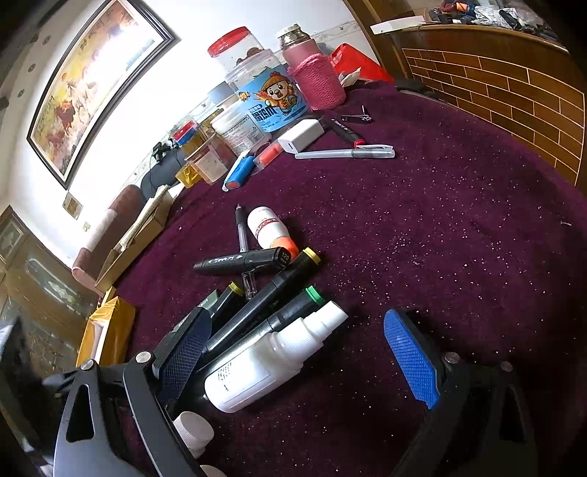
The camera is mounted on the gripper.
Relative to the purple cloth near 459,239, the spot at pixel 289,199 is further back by 5.1 inches.
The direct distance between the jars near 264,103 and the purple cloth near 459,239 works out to 13.7 inches.
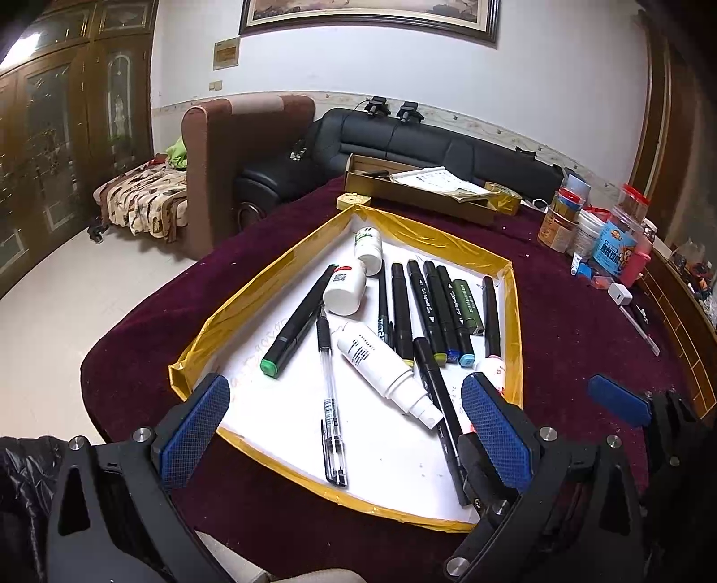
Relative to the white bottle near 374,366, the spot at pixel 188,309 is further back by 1.6 inches.
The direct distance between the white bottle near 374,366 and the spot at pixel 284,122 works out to 66.0 inches.
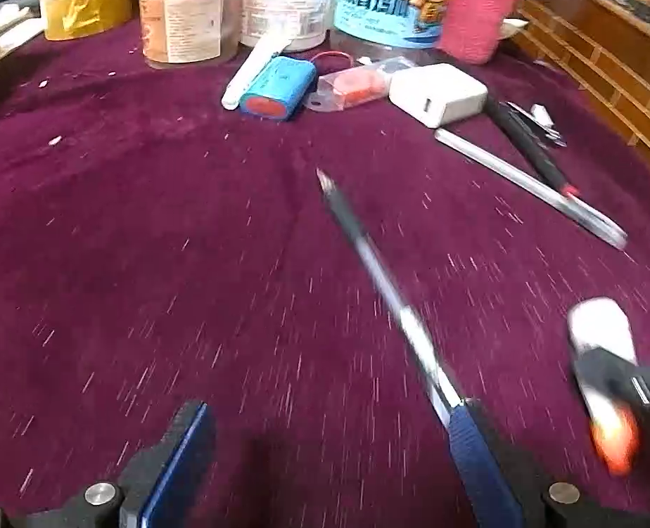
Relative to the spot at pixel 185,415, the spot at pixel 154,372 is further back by 2.1 inches.
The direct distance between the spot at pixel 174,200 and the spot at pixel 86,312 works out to 3.0 inches.
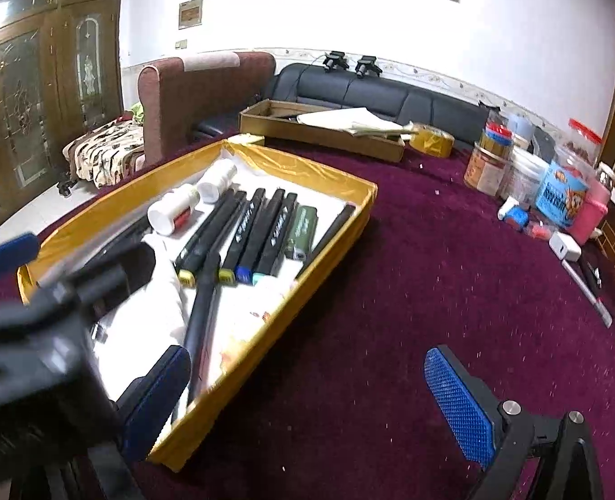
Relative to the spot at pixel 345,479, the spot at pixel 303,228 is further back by 6.0 inches.
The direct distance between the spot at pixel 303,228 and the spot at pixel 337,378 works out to 5.8 inches.
